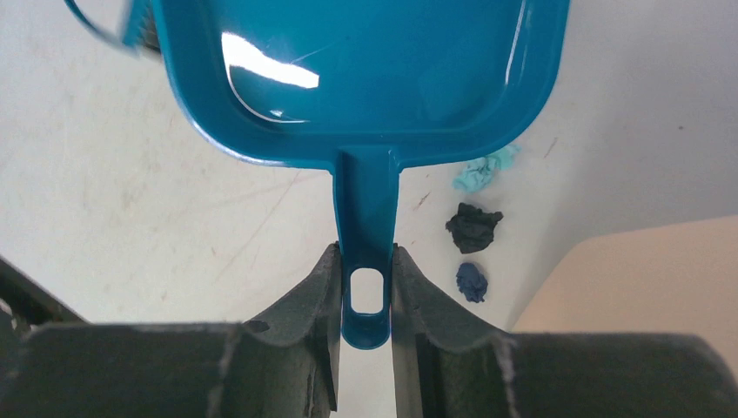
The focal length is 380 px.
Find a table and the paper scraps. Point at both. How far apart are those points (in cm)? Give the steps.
Table: pixel (130, 218), depth ≈ 34.3 cm
Paper scraps: pixel (474, 228), depth ≈ 34.3 cm
Difference in the image plane ≈ 31.6 cm
Depth difference = 34.3 - 34.3 = 0.0 cm
Straight-line distance = sqrt(difference in the image plane^2 + depth difference^2) = sqrt(31.6^2 + 0.0^2) = 31.6 cm
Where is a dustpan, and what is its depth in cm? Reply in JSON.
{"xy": [365, 78], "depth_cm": 13.0}
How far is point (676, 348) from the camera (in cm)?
3.4
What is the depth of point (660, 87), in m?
0.385
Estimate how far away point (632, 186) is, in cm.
37.0
